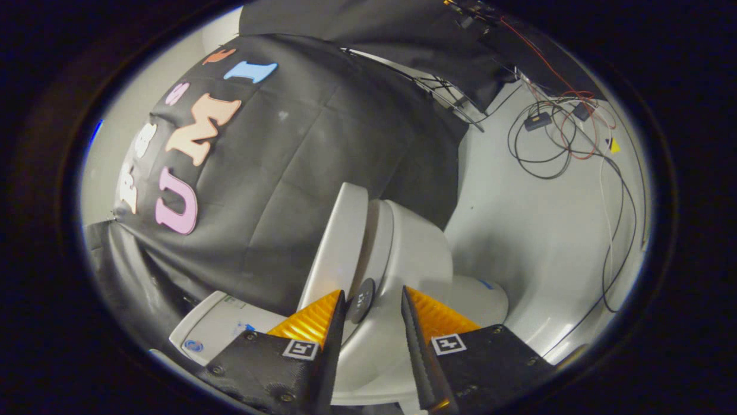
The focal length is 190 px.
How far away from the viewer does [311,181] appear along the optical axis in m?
0.69

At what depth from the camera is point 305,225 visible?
0.70m

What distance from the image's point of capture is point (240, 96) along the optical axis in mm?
601

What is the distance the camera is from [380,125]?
688 mm

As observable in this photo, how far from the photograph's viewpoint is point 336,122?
667mm

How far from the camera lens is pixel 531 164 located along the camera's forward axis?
17.26 inches

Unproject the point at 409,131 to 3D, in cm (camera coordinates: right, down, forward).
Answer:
(16.1, -35.2, 71.3)

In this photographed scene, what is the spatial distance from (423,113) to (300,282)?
0.98m

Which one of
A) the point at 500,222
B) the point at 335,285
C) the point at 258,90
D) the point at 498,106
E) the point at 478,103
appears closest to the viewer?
the point at 335,285

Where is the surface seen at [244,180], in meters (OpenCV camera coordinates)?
(-0.492, -0.129, 0.656)

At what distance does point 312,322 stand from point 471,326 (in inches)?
3.53

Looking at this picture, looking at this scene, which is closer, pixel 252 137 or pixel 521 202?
pixel 521 202

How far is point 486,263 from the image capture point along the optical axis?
0.48 meters

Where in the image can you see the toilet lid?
[338,245]

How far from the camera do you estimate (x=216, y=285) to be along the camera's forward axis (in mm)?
637

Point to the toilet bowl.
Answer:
(420, 257)

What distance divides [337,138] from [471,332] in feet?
2.39

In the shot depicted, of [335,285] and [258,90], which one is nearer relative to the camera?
[335,285]

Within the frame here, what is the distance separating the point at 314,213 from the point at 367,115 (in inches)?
18.57
